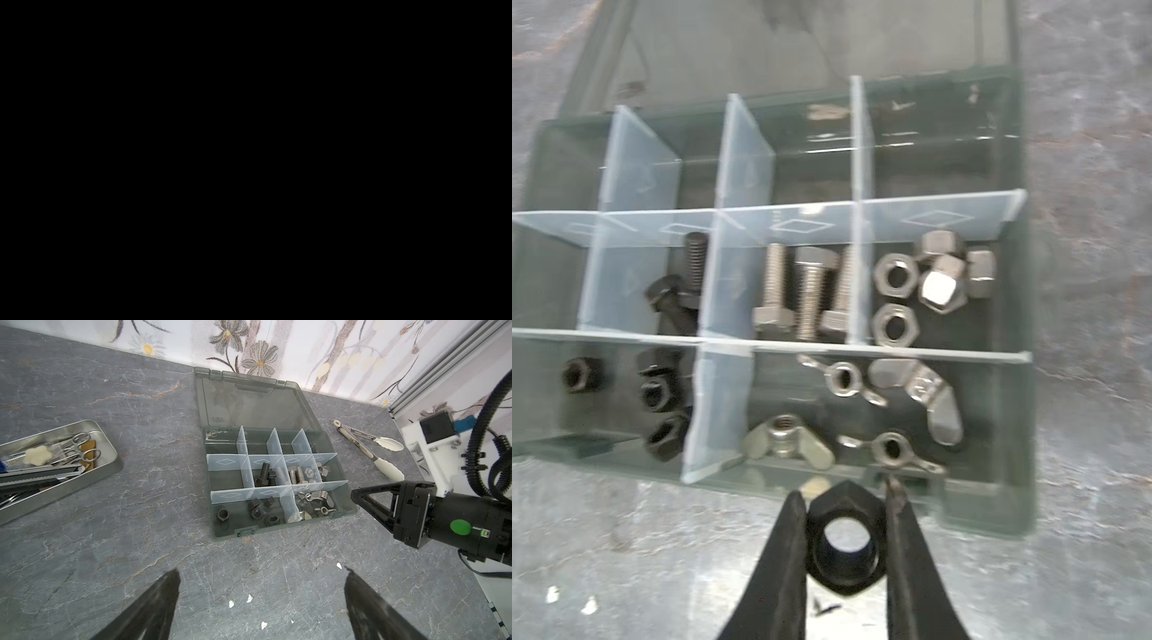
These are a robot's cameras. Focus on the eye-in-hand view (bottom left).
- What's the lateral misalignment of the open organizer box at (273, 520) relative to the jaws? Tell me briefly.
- It comes to 2.5 cm to the right.
